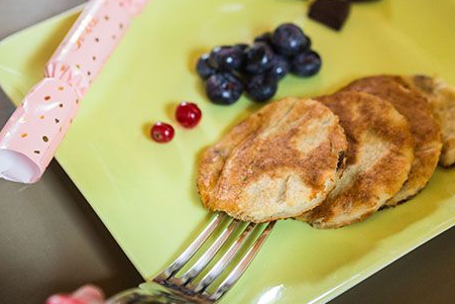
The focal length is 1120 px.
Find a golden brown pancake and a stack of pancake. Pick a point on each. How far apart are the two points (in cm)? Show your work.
Golden brown pancake: at (274, 163), depth ≈ 46.2 cm
Stack of pancake: at (338, 152), depth ≈ 46.0 cm
Gap in the image plane ≈ 2.7 cm
Depth gap = 46.2 − 46.0 = 0.2 cm
Total distance = √(gap in the image plane² + depth gap²) = √(2.7² + 0.2²) = 2.7 cm
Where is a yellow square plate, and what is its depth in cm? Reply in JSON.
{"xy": [363, 47], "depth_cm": 54.9}
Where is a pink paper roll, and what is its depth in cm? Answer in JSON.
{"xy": [81, 59], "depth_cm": 49.9}
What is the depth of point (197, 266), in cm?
44.1
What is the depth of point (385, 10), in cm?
56.4
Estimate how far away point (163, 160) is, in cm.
48.7
